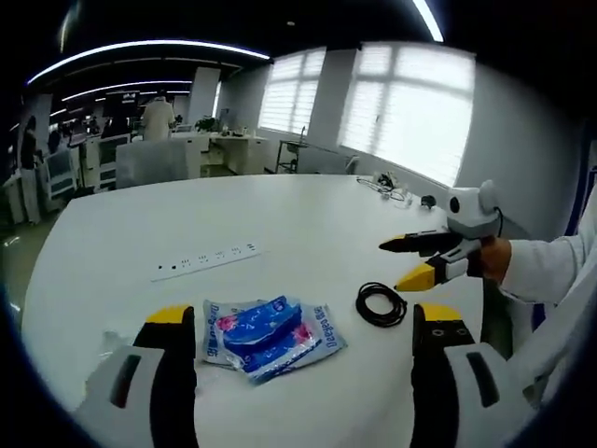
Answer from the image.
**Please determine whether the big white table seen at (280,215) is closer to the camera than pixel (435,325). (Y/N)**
N

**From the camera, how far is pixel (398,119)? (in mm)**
1993

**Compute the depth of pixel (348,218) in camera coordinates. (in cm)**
76.1

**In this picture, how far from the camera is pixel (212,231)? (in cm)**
49.2

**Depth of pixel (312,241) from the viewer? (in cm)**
56.3

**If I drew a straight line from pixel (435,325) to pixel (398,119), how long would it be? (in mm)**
2576

